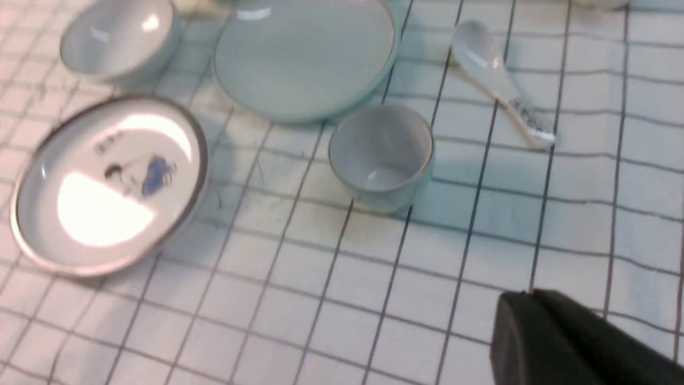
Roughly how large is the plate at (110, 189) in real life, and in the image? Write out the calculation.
Physical span ≈ 18.6 cm
Opposite edges: (14, 235), (204, 137)
Span in pixels = sqrt((204 - 14)^2 + (235 - 137)^2) = 214 px
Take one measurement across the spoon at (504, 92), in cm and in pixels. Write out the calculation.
Physical span ≈ 13.1 cm
Opposite edges: (458, 24), (543, 148)
Span in pixels = sqrt((543 - 458)^2 + (148 - 24)^2) = 150 px
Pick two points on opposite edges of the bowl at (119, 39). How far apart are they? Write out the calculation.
Physical span ≈ 12.6 cm
Opposite edges: (60, 43), (178, 38)
Span in pixels = sqrt((178 - 60)^2 + (43 - 38)^2) = 118 px
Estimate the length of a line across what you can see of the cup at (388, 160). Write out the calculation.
Physical span ≈ 7.5 cm
Opposite edges: (356, 111), (414, 198)
Span in pixels = sqrt((414 - 356)^2 + (198 - 111)^2) = 105 px
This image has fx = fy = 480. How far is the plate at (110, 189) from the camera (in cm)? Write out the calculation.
Depth = focal length * physical span / span in pixels = 480 * 18.6 / 214 = 41.7 cm
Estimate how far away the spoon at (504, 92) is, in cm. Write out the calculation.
Depth = focal length * physical span / span in pixels = 480 * 13.1 / 150 = 41.9 cm
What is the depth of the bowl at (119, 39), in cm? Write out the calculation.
Depth = focal length * physical span / span in pixels = 480 * 12.6 / 118 = 51.3 cm
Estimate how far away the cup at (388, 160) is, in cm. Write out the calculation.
Depth = focal length * physical span / span in pixels = 480 * 7.5 / 105 = 34.3 cm
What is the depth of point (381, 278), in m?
0.37
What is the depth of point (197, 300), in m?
0.39
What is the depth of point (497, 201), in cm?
37.9
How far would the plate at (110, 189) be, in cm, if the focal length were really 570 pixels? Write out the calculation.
Depth = focal length * physical span / span in pixels = 570 * 18.6 / 214 = 49.5 cm
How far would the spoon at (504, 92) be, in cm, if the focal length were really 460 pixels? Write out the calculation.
Depth = focal length * physical span / span in pixels = 460 * 13.1 / 150 = 40.2 cm
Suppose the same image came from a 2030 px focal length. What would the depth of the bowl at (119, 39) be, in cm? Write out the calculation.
Depth = focal length * physical span / span in pixels = 2030 * 12.6 / 118 = 216.8 cm
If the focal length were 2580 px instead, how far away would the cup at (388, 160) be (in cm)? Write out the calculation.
Depth = focal length * physical span / span in pixels = 2580 * 7.5 / 105 = 184.3 cm
